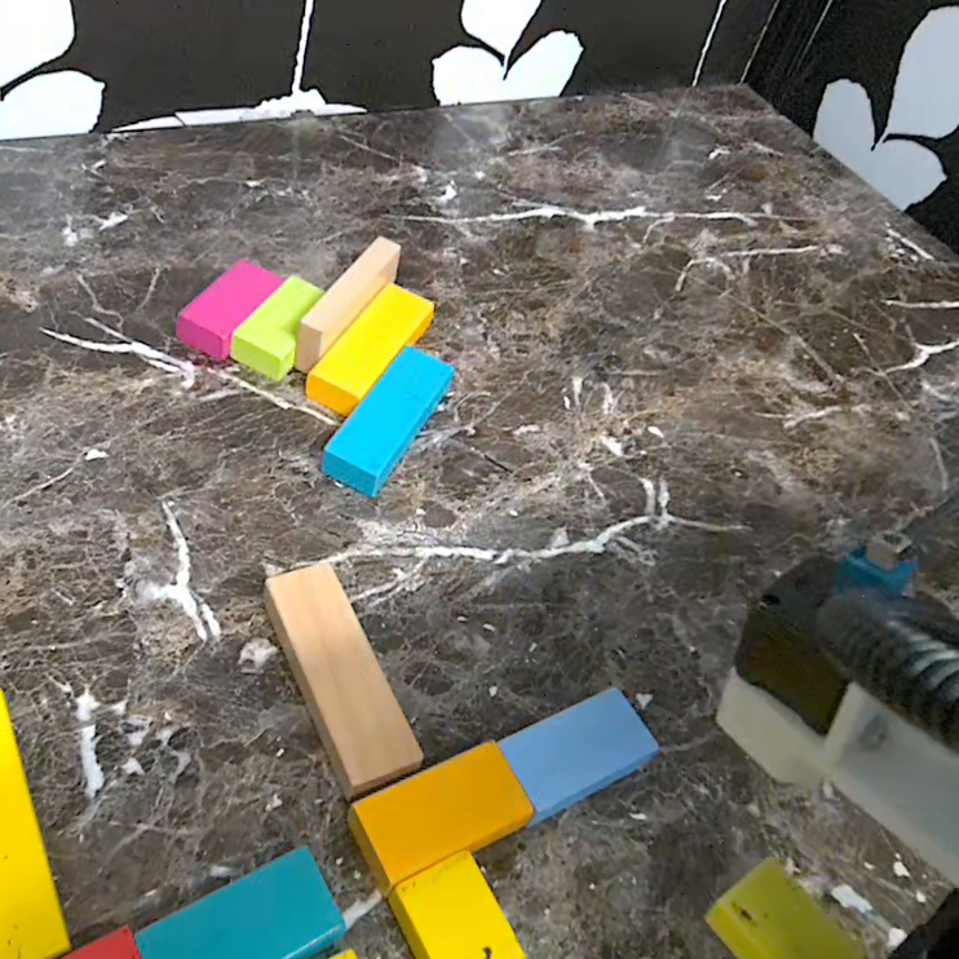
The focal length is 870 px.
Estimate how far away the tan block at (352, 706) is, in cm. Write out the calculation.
True size: about 9.1 cm
Edge pixels: (290, 570), (388, 784)
Size in the image = sqrt((388 - 290)^2 + (784 - 570)^2) = 235 px
Distance = focal length * true size / size in the image = 870 * 9.1 / 235 = 33.7 cm
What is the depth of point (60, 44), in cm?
54.3
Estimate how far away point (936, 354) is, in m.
0.564
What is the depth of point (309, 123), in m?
0.600
